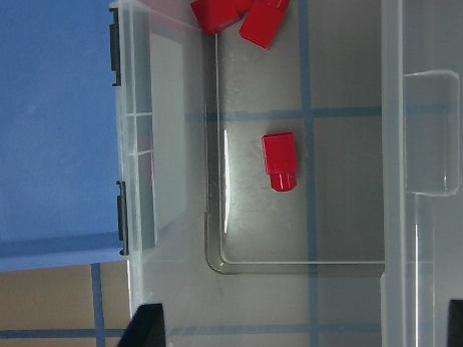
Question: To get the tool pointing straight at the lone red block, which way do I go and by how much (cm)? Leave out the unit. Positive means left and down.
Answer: +0.1, -0.9

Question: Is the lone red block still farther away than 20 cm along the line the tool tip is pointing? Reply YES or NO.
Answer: YES

